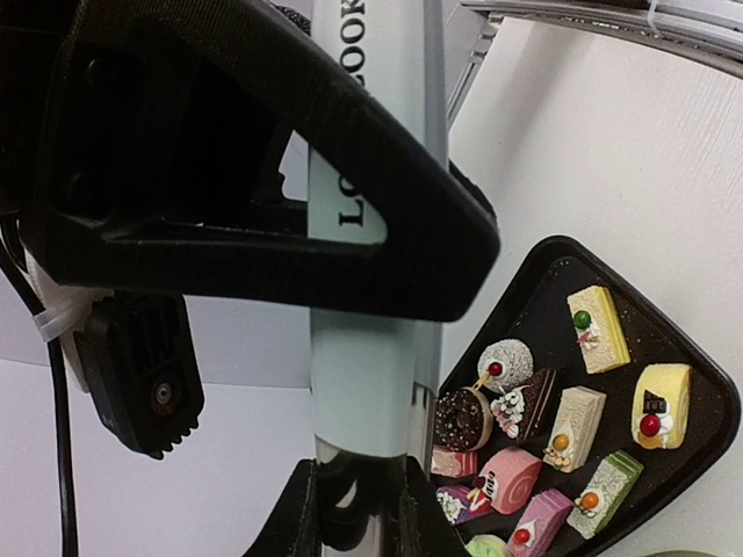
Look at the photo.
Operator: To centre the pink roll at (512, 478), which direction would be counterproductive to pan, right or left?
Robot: left
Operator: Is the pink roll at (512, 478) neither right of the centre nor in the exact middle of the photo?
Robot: no
